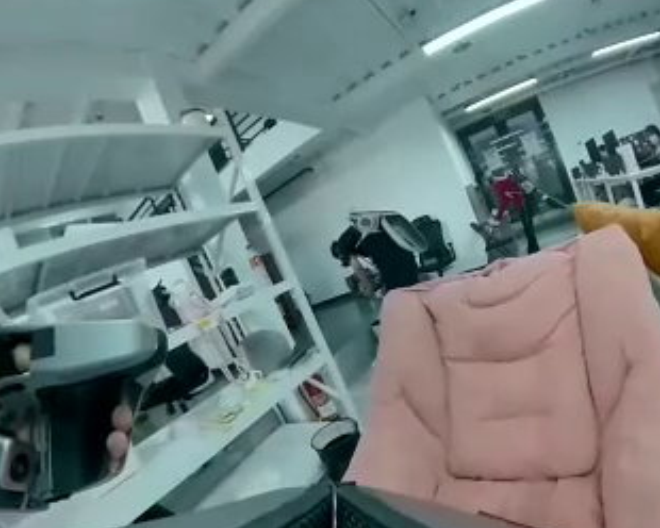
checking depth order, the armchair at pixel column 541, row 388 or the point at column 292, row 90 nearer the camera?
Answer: armchair at pixel column 541, row 388
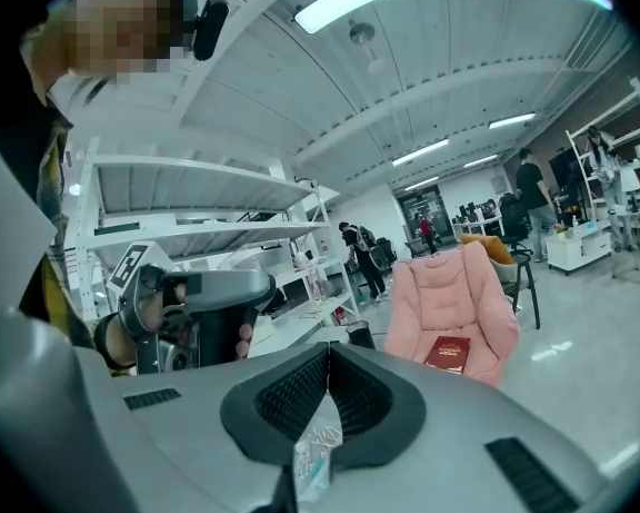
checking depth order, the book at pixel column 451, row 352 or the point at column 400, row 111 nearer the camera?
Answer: book at pixel column 451, row 352
